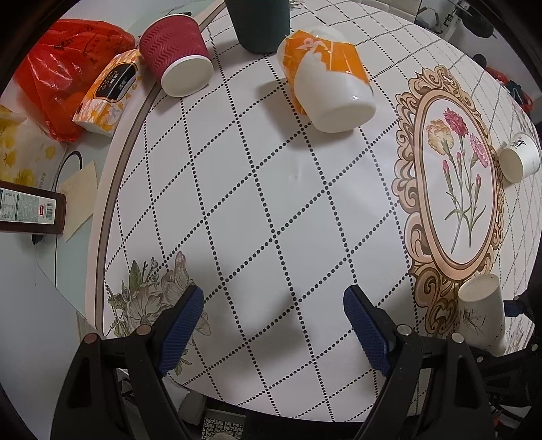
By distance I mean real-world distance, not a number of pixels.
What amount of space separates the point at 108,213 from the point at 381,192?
0.432 meters

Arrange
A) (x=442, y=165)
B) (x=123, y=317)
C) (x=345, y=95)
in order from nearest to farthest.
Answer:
1. (x=345, y=95)
2. (x=442, y=165)
3. (x=123, y=317)

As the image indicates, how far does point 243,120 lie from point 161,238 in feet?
0.670

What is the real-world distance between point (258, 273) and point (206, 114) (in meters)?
0.244

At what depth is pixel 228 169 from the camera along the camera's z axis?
260mm

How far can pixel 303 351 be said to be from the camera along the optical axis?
0.237m

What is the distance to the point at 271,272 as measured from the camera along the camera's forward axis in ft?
0.815

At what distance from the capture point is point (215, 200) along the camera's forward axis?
260mm

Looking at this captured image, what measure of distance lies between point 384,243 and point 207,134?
285 millimetres

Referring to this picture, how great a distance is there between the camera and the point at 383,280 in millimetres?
234

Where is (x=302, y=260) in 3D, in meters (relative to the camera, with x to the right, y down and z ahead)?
(0.036, 0.038, 0.246)

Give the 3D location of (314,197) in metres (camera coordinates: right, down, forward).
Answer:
(0.051, -0.038, 0.248)

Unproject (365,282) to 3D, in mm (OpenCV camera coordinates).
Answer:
(117, 67, 236)

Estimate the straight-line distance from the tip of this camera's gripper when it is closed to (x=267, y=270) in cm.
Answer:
12.0

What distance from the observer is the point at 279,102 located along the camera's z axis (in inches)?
10.18

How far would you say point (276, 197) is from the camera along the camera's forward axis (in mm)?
252

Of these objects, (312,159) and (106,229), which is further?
(106,229)

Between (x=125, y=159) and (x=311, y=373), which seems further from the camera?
(x=125, y=159)

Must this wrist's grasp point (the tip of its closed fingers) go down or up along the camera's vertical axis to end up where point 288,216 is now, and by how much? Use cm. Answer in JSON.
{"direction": "up", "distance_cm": 5.0}

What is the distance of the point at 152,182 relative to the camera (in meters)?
0.271

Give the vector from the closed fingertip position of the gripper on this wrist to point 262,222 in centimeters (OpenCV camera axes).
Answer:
(-1.2, -4.2, 12.2)

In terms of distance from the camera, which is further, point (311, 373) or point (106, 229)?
point (106, 229)

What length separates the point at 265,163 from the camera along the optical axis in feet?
0.839

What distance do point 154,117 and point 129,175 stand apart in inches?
4.34

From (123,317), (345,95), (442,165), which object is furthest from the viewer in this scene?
(123,317)

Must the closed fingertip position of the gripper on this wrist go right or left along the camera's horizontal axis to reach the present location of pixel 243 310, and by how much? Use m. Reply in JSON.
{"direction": "left", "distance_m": 0.037}

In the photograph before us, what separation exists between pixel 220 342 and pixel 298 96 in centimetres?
33.2
